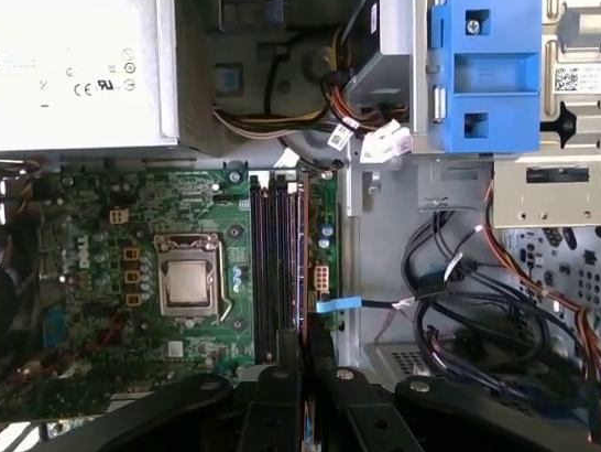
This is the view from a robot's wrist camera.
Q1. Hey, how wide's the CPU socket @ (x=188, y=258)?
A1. 2.0 inches.

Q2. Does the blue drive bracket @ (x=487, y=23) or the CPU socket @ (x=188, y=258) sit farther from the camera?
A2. The CPU socket.

